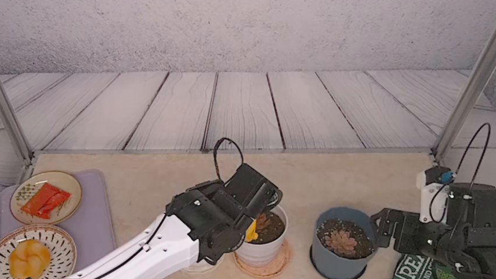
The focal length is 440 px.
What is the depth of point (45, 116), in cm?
118.3
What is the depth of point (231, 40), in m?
1.013
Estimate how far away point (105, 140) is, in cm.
124.9
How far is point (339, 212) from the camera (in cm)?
95.1
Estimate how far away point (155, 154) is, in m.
1.237
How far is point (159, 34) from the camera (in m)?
1.006
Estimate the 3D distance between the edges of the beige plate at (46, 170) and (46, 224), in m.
0.151
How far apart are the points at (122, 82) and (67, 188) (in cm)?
30.8
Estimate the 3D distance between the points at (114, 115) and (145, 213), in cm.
29.1
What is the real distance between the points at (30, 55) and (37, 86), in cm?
8.6
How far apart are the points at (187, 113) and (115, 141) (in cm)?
23.6
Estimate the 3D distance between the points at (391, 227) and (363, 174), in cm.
48.9
